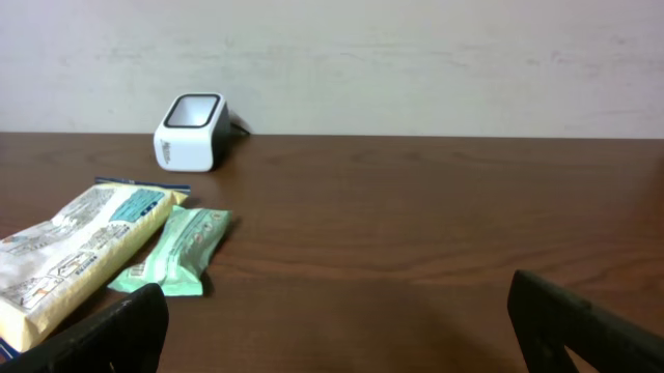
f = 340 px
Tell me whether the jaws would still fall short of the pale green pouch once pushed 0.064 m along their axis. Reply YES or NO.
YES
The pale green pouch — left of the gripper or not? Reply YES or NO.
YES
How far does the TCP still need to travel forward to reach the level of the packet seen at (63, 255)? No need to be exact.
~0.17 m
For the next grasp on the packet seen at (63, 255), shift left or shift right?
left
